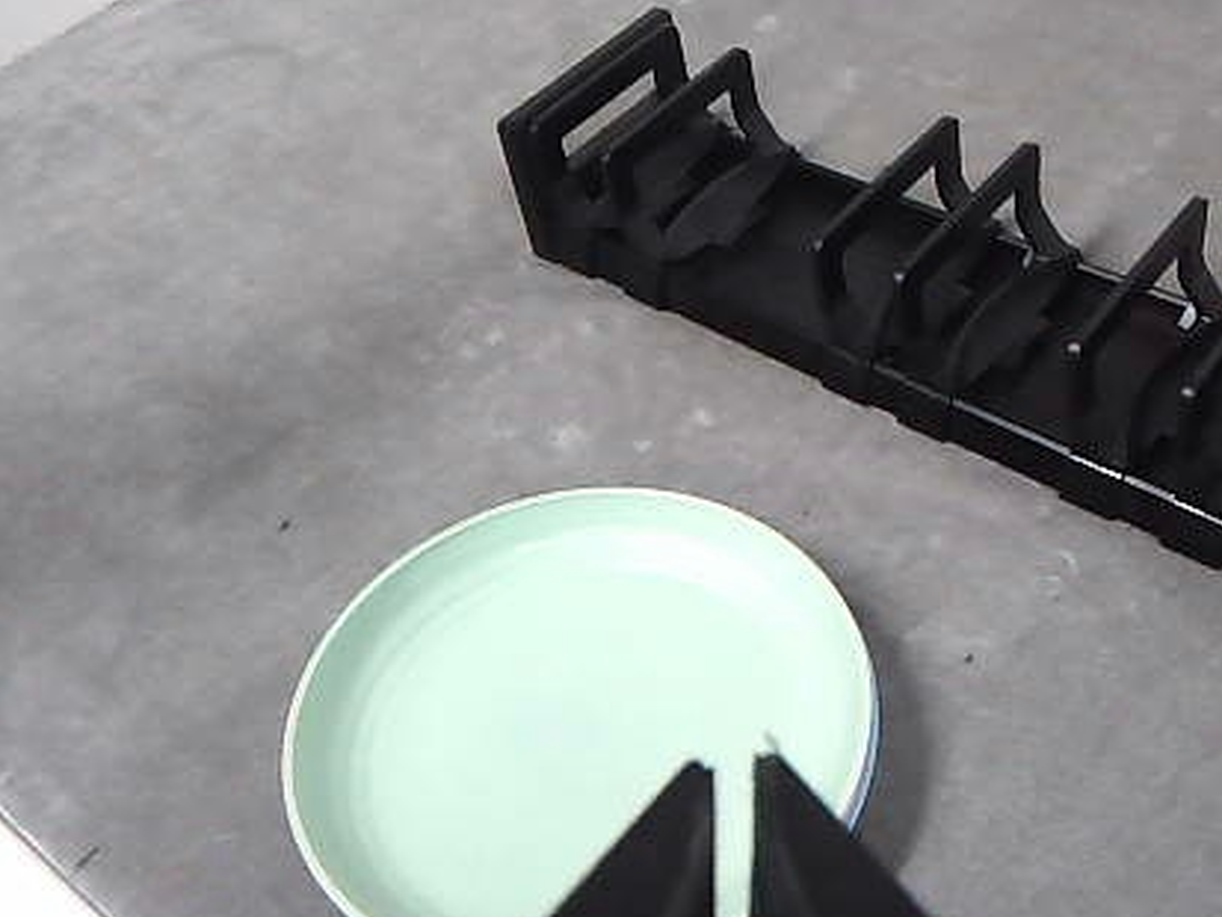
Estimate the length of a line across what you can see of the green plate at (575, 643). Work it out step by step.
Physical span ≈ 20.6 cm
Edge pixels: (284, 766), (875, 697)
Span in the image = √((875 − 284)² + (766 − 697)²) = 595 px
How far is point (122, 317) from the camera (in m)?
0.694
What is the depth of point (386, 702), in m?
0.496
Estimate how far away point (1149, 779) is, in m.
0.456
